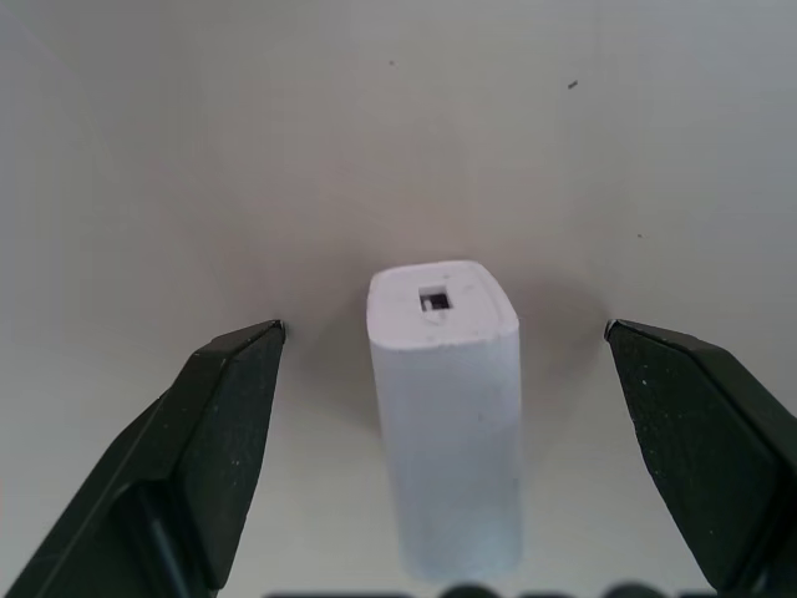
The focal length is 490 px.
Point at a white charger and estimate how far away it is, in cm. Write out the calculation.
Position in the image: (443, 336)
Edges: (383, 430), (520, 411)
Span in pixels = √((520 − 383)² + (430 − 411)²) = 138 px
True span ≈ 2.4 cm
Depth = focal length × true span ÷ span in pixels = 490 × 2.4 ÷ 138 = 8.5 cm
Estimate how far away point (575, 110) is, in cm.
9.3
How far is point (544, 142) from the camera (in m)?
0.096
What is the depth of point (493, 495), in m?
0.087
